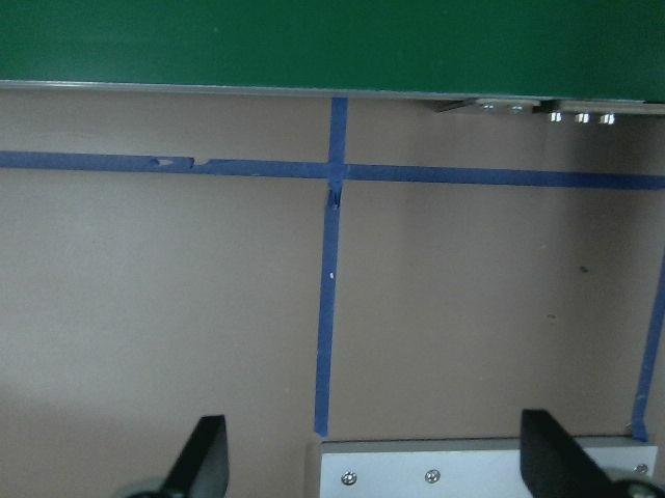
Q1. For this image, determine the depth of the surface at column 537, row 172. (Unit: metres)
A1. 0.315 m, roughly.

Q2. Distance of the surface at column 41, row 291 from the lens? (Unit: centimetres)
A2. Depth: 30.6 cm.

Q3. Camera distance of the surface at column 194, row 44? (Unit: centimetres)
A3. Its depth is about 21.9 cm.

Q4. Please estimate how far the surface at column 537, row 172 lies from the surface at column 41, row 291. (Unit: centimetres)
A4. Somewhere around 33.0 cm.

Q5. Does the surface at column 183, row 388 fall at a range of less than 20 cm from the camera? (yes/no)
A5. no

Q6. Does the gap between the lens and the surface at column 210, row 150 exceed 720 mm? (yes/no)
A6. no

